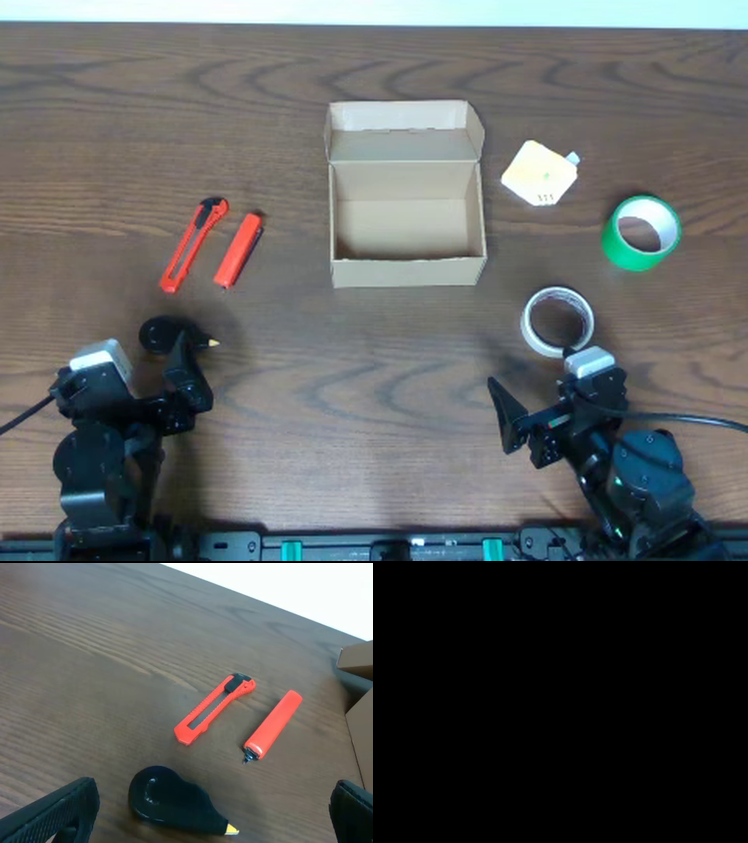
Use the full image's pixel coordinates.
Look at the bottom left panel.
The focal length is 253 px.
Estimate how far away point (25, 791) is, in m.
0.195
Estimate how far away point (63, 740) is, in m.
0.230
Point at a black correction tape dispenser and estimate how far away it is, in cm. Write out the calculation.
Position in the image: (173, 803)
Endpoints: (130, 785), (224, 817)
Span in the image = √((224 − 130)² + (817 − 785)²) = 99 px
Real span ≈ 8.2 cm
Distance = focal length × real span / span in the image = 253 × 8.2 / 99 = 21.0 cm
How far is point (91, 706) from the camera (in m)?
0.263
